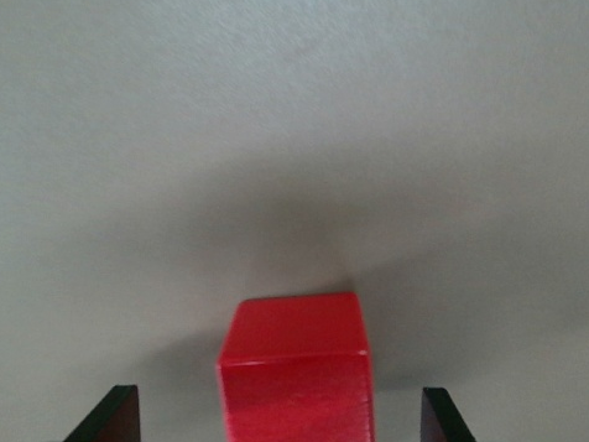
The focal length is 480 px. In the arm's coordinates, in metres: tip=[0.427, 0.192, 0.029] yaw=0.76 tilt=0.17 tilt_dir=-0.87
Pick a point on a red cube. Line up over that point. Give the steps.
Red cube: pixel (297, 405)
Going straight down, the gripper lands at: (281, 398)
Offset right in the picture ≈ 0.007 m
Offset up in the picture ≈ 0.016 m
Picture right, in the arm's axes = (cos(yaw), sin(yaw)) = (cos(0.76), sin(0.76)) = (0.725, 0.689)
Picture up, in the arm's axes = (-sin(yaw), cos(yaw)) = (-0.689, 0.725)
Move = offset right · picture right + offset up · picture up = 0.007 · (0.725, 0.689) + 0.016 · (-0.689, 0.725) = (-0.006, 0.016) m
Target = tip + move = (0.427, 0.192) + (-0.006, 0.016) = (0.421, 0.208) m
Length of the move = √((-0.006)² + 0.016²) = 0.017 m
Lined up to begin with (within 0.02 m)? 0.017 < 0.02, so yes
